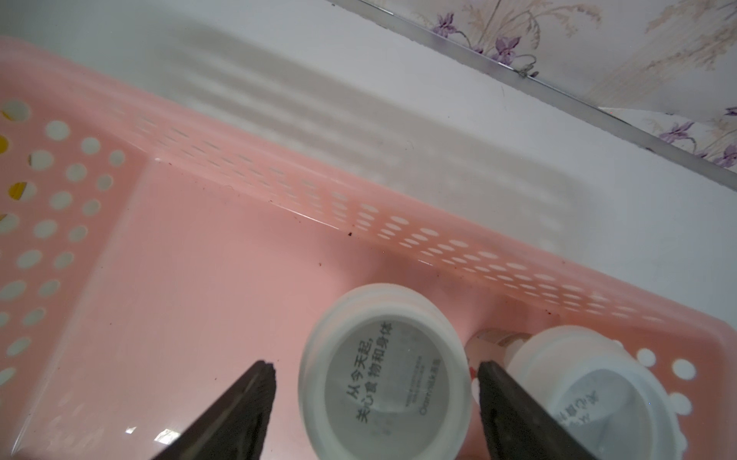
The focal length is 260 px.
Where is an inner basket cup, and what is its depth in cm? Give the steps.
Pixel: (382, 374)
Opposite edges: (299, 373), (467, 373)
Span in pixels = 467 − 299 = 168 px
Physical span ≈ 6.5 cm
Distance from the camera = focal length × physical span ÷ span in pixels = 260 × 6.5 ÷ 168 = 10.1 cm
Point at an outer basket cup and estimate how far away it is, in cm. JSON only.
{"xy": [590, 393], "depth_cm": 10.6}
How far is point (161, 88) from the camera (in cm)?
18.8
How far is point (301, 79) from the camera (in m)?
0.20
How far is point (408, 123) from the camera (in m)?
0.21
